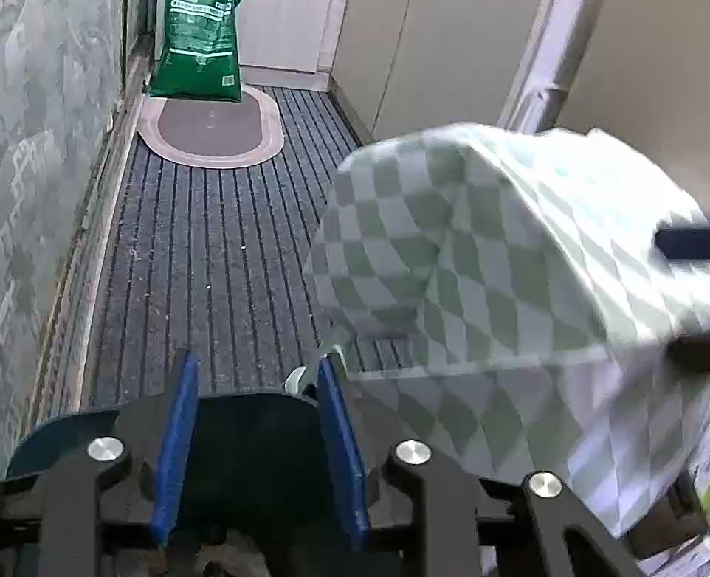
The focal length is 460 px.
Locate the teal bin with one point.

x=54, y=444

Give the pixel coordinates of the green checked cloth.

x=483, y=278

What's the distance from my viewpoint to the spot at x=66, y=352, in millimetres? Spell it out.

Four hundred forty-seven millimetres

